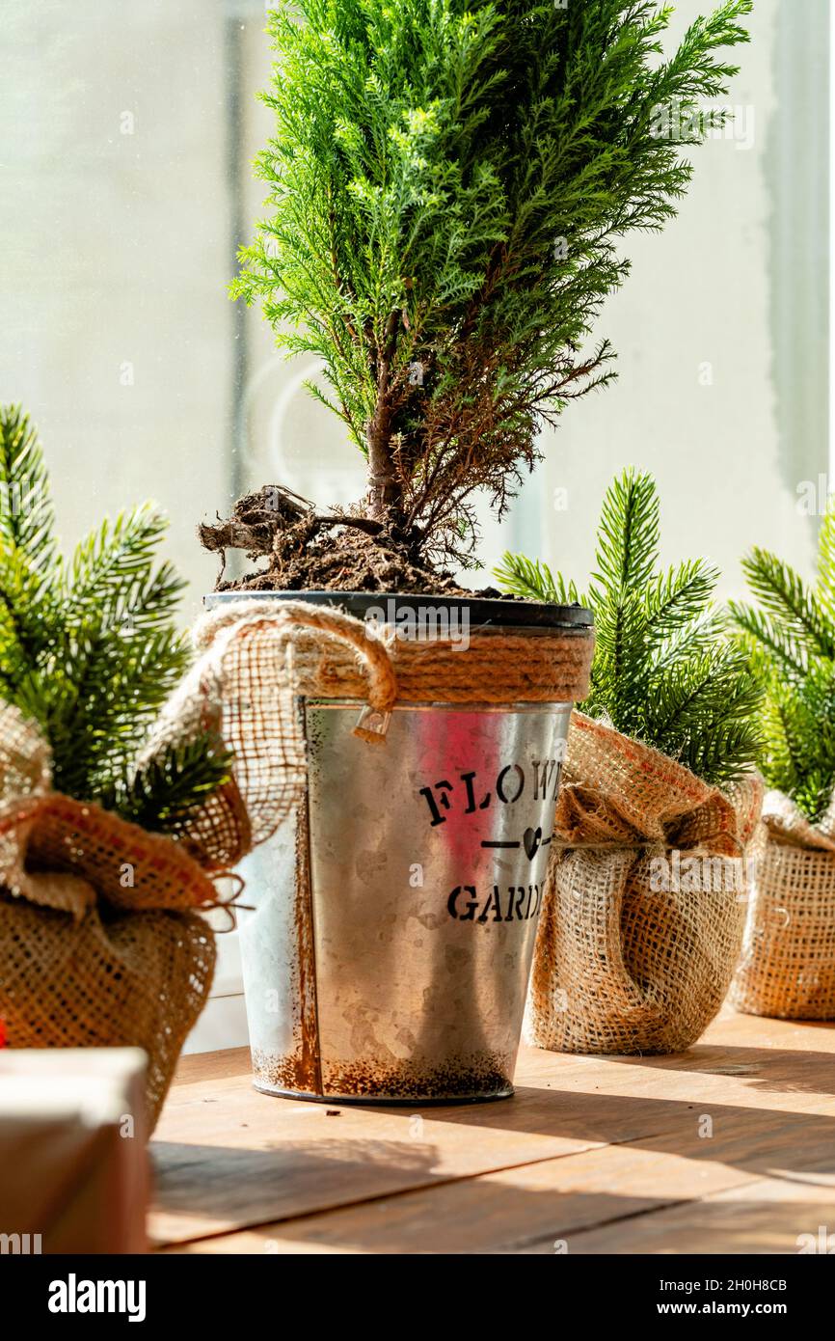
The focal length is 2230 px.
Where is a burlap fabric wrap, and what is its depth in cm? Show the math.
Position in the image: (625, 900)
Endpoints: (617, 1051), (655, 750)
Size in the image = √((655 - 617)² + (1051 - 750)²) = 303 px
True size ≈ 12.0 cm
Depth = focal length · true size / size in the image = 2230 · 12.0 / 303 = 88.3 cm
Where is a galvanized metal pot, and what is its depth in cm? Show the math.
Position in the image: (404, 887)
Endpoints: (347, 1100), (484, 601)
Size in the image = √((484 - 347)² + (1100 - 601)²) = 517 px
True size ≈ 18.2 cm
Depth = focal length · true size / size in the image = 2230 · 18.2 / 517 = 78.5 cm
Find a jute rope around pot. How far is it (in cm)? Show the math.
Position in the image: (415, 657)
Endpoints: (195, 630), (586, 679)
Size in the image = √((586 - 195)² + (679 - 630)²) = 394 px
True size ≈ 13.7 cm
Depth = focal length · true size / size in the image = 2230 · 13.7 / 394 = 77.5 cm
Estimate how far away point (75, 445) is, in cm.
92.7
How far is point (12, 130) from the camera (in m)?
0.903
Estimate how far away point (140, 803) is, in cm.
68.6
